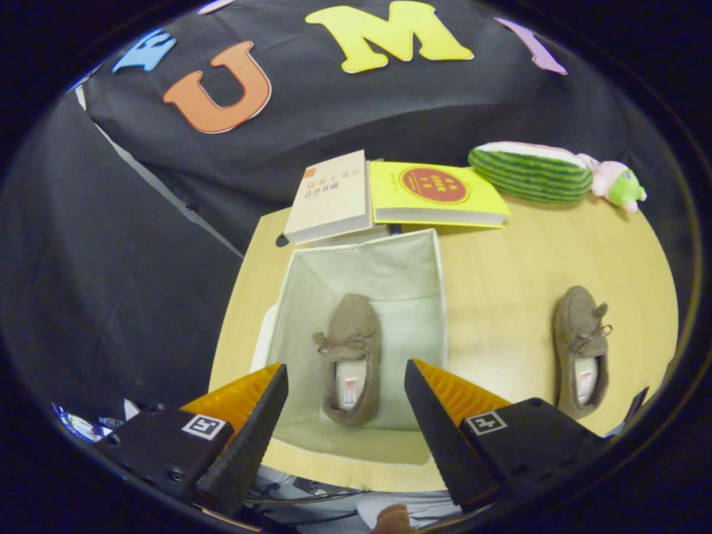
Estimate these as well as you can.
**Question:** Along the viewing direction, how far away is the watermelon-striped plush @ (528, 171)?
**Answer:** The watermelon-striped plush @ (528, 171) sits about 32.5 cm away.

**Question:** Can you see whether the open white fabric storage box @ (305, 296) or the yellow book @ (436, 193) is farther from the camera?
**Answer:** Probably the yellow book.

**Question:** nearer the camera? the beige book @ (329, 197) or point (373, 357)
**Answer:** The closer one is point (373, 357).

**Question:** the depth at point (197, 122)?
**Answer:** Somewhere near 44.6 cm.

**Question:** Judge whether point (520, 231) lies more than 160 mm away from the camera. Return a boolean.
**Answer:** True

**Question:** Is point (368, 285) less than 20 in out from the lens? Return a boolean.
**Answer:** True

